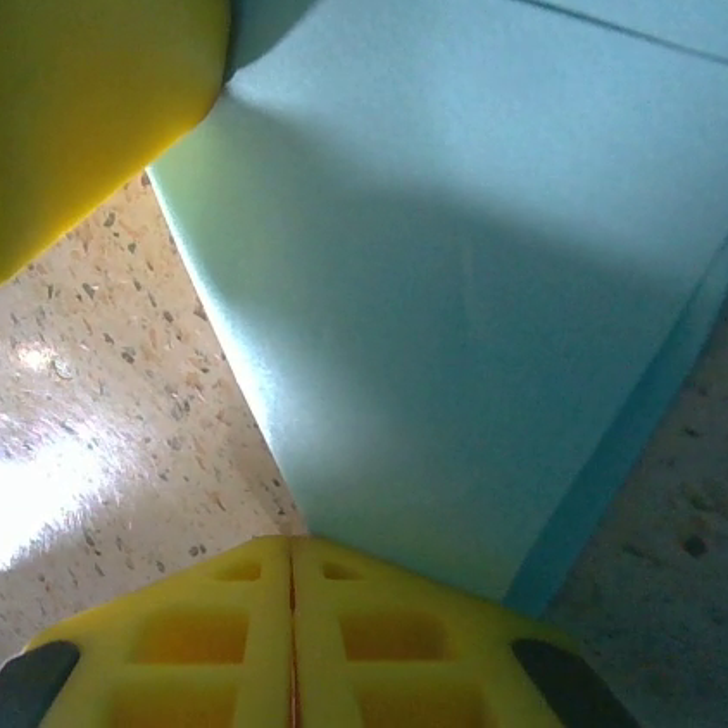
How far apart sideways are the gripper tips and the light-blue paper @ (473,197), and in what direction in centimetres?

right by 1.7

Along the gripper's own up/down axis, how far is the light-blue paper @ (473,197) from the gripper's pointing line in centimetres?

up by 5.4

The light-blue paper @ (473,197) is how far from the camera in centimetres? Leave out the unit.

6.4

